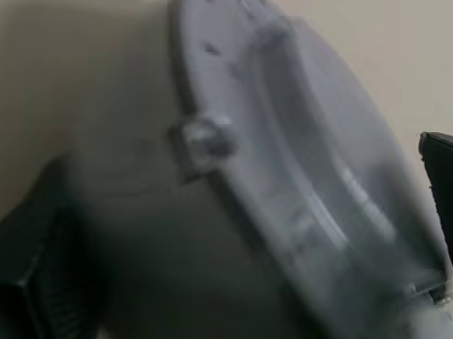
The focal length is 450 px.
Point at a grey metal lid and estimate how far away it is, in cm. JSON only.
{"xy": [301, 145], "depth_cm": 7.6}
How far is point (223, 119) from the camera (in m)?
0.069
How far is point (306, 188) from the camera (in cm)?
7.3
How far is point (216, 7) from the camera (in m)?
0.093
